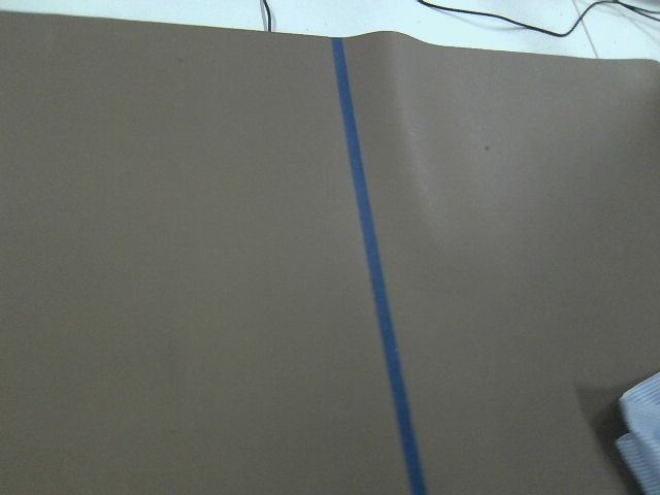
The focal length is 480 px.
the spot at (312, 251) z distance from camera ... 343 mm
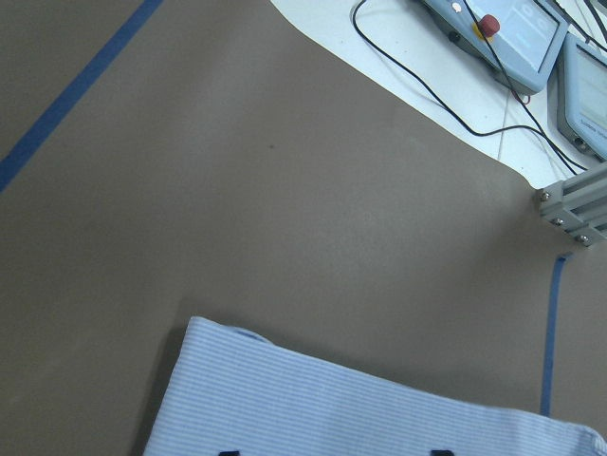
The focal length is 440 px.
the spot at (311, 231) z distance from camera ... 302 mm
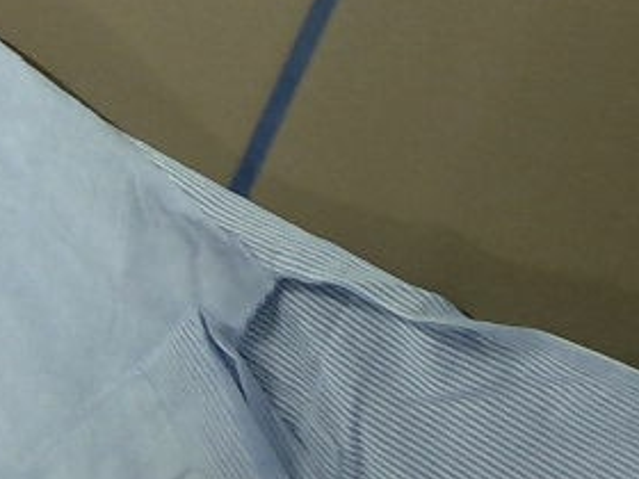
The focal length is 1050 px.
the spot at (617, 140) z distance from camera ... 358 mm
